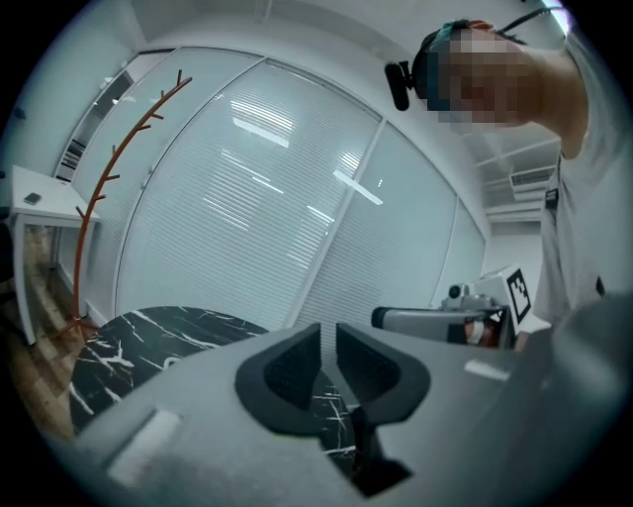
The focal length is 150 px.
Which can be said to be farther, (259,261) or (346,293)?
(346,293)

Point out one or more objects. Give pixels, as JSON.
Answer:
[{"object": "red coat stand", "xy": [101, 185]}]

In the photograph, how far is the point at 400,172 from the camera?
1.021m

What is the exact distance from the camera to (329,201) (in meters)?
0.873

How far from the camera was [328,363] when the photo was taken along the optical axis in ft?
3.043

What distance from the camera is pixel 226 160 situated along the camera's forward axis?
0.680 m

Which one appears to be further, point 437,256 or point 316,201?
point 437,256

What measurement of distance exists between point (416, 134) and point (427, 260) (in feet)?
4.047

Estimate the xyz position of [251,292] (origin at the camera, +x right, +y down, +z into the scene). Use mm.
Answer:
(-370, 219, 760)

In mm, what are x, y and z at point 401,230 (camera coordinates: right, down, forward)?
(615, -168, 1037)

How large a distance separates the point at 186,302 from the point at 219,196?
610 millimetres

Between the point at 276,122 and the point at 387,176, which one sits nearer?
the point at 276,122

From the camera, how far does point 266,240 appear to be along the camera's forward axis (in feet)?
2.545

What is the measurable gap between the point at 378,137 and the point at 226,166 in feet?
3.613

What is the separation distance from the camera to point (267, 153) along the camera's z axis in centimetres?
74.7

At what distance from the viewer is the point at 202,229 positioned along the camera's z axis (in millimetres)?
665

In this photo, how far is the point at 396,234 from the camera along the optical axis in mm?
1024

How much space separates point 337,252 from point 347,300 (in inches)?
12.90
